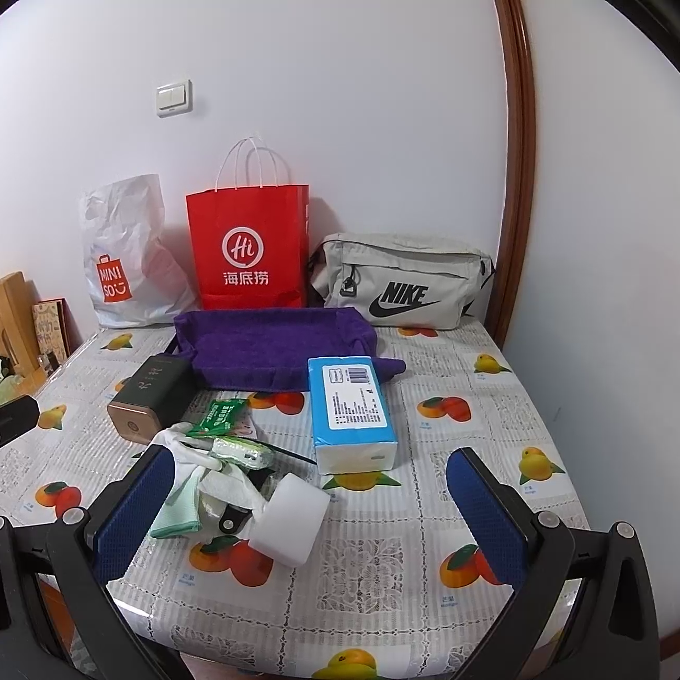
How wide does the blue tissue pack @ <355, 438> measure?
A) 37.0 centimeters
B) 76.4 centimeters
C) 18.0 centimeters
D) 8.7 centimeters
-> D) 8.7 centimeters
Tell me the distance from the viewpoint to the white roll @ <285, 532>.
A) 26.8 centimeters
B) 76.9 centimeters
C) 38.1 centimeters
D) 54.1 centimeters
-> A) 26.8 centimeters
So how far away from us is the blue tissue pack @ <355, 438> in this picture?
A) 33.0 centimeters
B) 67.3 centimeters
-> A) 33.0 centimeters
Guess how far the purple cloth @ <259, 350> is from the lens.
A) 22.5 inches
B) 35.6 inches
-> A) 22.5 inches
